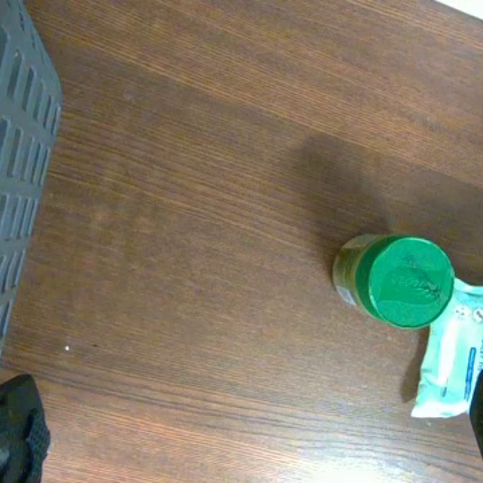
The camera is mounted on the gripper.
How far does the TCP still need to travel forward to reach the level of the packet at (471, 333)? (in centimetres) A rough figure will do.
Approx. 24 centimetres
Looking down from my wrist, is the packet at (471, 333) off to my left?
No
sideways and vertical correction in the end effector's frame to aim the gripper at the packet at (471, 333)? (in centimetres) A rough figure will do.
Right by 19 centimetres, down by 17 centimetres
